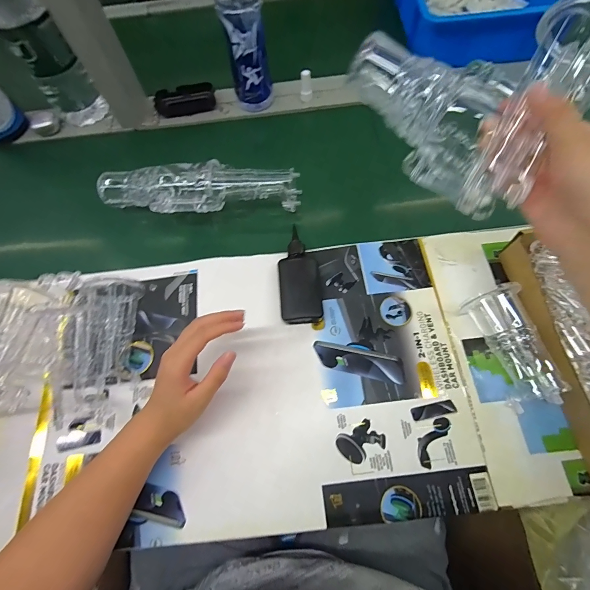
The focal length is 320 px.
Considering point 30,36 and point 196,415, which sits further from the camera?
point 30,36

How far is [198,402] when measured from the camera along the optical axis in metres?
0.314

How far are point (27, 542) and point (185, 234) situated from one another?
39.7cm

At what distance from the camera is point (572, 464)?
0.348m

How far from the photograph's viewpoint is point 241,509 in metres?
0.353

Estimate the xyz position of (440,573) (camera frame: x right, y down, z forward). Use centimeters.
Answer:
(19.7, 37.9, 43.7)

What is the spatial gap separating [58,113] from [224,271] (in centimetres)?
46.7

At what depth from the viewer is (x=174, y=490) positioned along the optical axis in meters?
0.356

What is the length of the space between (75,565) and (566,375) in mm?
524

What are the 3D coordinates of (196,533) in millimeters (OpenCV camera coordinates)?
(-104, 252, 340)

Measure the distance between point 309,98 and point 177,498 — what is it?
2.130ft

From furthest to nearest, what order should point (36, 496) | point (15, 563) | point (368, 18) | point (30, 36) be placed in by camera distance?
point (368, 18) > point (30, 36) > point (36, 496) > point (15, 563)

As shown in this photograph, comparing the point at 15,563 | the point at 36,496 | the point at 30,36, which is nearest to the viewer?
the point at 15,563

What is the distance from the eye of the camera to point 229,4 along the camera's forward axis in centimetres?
46.2

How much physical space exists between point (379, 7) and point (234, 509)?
1.043m

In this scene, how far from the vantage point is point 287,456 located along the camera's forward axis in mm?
373

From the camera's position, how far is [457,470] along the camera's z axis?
352mm

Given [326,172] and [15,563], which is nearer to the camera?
[15,563]

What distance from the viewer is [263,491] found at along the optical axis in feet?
1.182

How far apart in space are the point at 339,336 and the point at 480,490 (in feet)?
0.729

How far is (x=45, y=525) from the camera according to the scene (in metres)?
0.299

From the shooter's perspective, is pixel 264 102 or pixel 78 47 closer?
pixel 78 47

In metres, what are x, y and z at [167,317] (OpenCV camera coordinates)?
(-0.173, 0.030, 0.435)
